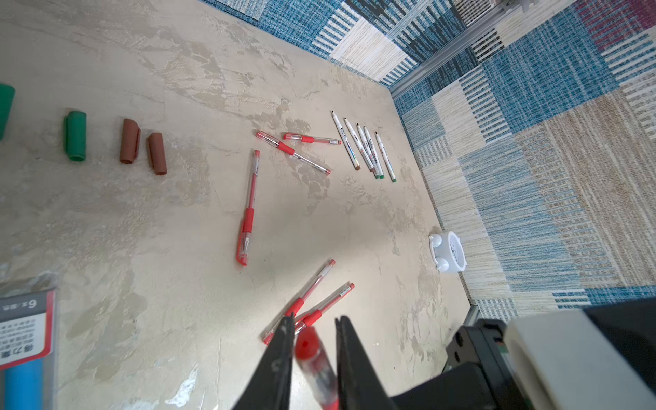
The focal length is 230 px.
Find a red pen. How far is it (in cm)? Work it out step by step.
Location: (247, 227)
Edge pixels: (240, 264), (258, 150)
Apparent span = √((258 - 240)² + (264 - 150)²) = 115 px
Physical span ≈ 14.9 cm
Depth = focal length · physical span / apparent span = 230 · 14.9 / 115 = 29.8 cm
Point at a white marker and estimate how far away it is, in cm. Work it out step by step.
Location: (383, 152)
Edge pixels: (375, 131), (395, 181)
Apparent span = √((395 - 375)² + (181 - 131)²) = 54 px
Physical span ≈ 13.6 cm
Depth = focal length · physical span / apparent span = 230 · 13.6 / 54 = 57.9 cm
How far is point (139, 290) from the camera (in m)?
0.203
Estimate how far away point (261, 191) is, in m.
0.319
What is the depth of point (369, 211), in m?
0.480
